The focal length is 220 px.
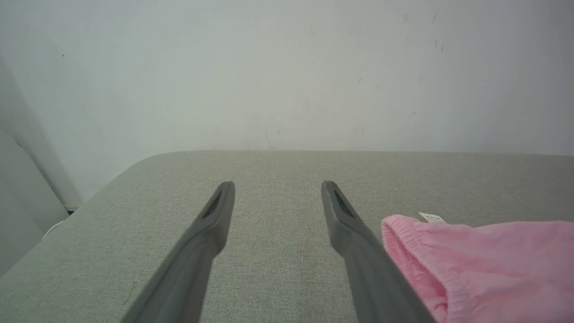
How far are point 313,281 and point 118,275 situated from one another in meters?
0.20

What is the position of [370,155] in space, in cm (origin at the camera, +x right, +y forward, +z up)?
(16.0, 41.2, 0.0)

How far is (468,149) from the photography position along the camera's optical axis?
61.4 centimetres

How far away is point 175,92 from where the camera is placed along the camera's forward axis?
1.924 feet

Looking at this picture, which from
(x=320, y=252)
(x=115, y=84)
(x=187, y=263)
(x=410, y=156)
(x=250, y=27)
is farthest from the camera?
(x=115, y=84)

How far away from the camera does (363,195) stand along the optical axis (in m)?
0.30

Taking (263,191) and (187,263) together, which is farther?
(263,191)

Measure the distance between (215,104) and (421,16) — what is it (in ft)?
1.73

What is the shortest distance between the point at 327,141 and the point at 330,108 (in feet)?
0.33

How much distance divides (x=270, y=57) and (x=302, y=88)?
0.348 feet

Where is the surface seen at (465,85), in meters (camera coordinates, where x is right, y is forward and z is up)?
(0.445, 0.528, 0.174)

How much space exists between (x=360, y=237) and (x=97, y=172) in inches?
37.95

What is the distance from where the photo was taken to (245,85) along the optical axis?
0.56 meters

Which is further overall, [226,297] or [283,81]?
[283,81]

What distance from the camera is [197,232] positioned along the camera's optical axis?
7.2 centimetres

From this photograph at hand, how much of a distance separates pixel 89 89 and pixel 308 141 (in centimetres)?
63.0

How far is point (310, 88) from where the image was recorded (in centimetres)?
55.8

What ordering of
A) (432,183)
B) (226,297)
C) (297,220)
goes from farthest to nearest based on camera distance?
(432,183), (297,220), (226,297)

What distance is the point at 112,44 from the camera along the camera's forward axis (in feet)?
1.74

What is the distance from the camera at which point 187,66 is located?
548mm

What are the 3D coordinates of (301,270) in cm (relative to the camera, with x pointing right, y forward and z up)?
(1.6, 21.2, -11.1)

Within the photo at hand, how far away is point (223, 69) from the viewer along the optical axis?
54.8 cm

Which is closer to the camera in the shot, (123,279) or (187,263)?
(187,263)
